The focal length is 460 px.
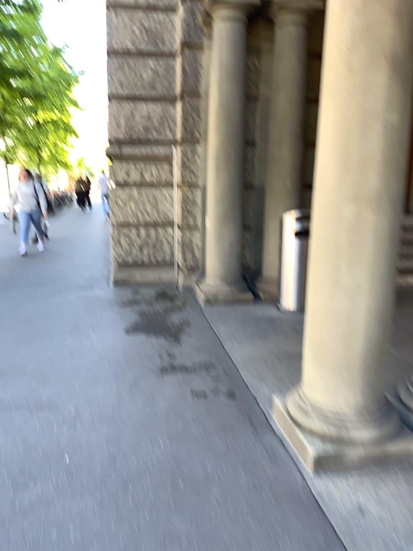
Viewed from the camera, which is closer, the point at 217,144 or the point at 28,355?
the point at 28,355

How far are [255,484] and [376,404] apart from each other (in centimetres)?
72

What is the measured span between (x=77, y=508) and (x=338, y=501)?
113 cm

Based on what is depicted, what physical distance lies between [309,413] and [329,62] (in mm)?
1675

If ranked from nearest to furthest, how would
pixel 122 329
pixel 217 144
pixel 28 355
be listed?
pixel 28 355, pixel 122 329, pixel 217 144

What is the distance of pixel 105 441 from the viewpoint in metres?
2.48

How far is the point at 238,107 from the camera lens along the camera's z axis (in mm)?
4836

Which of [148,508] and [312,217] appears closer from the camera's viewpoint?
[148,508]

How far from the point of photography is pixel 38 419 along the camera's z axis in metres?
2.70

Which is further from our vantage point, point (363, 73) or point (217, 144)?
point (217, 144)

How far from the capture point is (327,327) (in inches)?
87.8

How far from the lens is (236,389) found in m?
3.10

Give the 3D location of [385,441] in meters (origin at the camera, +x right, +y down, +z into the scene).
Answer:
(0.86, 0.81, 2.24)

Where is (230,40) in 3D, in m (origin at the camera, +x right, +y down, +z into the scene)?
(0.23, -2.37, 4.69)

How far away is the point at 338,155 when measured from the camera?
6.82 ft

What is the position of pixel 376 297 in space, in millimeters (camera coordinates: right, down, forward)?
(788, 108, 2146)

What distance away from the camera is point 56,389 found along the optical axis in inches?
122

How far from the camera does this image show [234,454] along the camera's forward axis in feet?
7.74

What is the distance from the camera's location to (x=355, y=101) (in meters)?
2.00

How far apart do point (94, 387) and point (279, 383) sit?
1267 mm

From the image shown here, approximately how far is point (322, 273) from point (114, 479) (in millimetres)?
1387

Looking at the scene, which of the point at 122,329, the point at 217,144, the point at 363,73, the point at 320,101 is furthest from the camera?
the point at 217,144

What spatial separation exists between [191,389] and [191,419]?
15.9 inches
